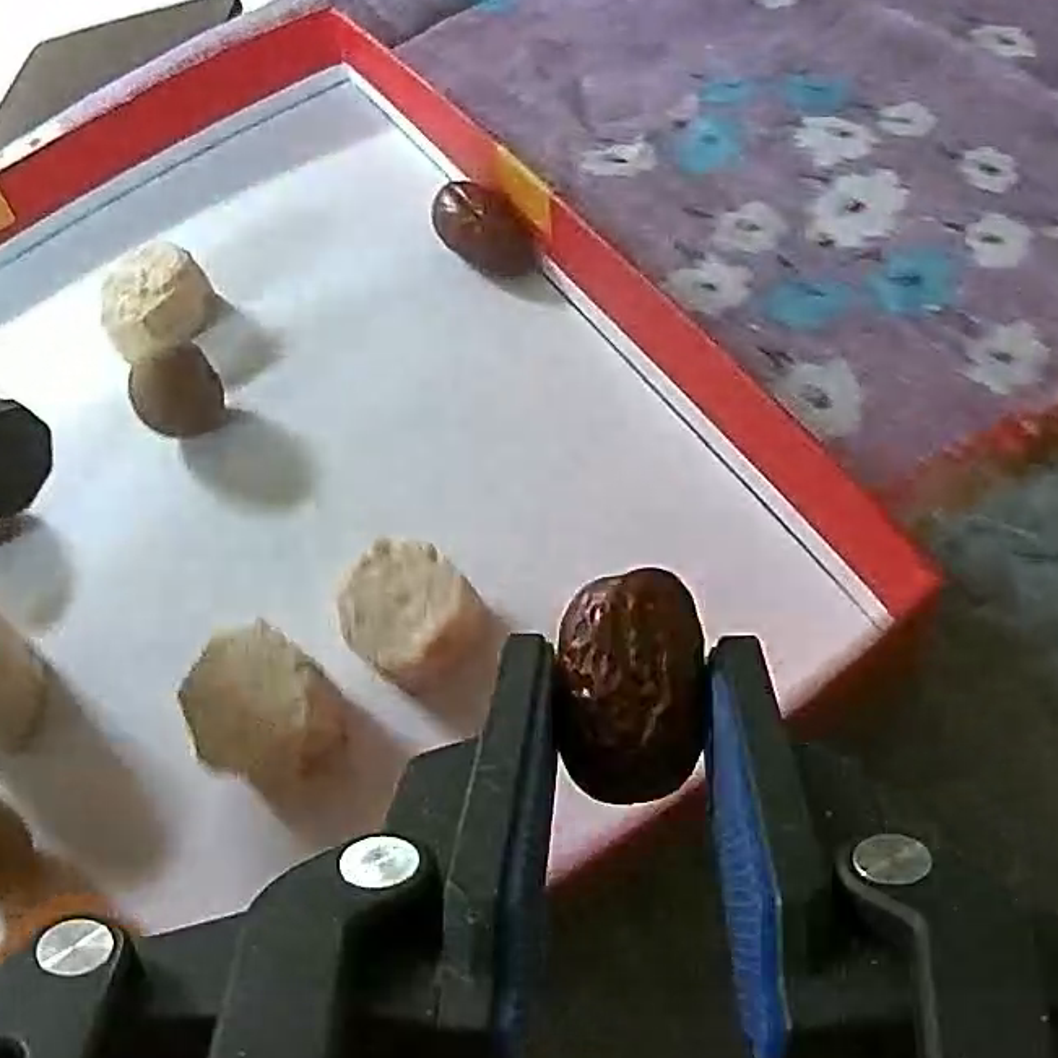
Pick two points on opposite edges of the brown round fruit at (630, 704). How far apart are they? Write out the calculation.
Real span ≈ 2.7 cm
Edges: (630, 572), (630, 802)
Apparent span = 802 - 572 = 230 px
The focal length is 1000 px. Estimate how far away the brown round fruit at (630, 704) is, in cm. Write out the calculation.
Depth = focal length * real span / apparent span = 1000 * 2.7 / 230 = 11.7 cm
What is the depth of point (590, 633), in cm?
11.4
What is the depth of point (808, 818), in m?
0.08
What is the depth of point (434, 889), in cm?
7.6
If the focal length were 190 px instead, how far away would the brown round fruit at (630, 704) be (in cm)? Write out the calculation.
Depth = focal length * real span / apparent span = 190 * 2.7 / 230 = 2.2 cm
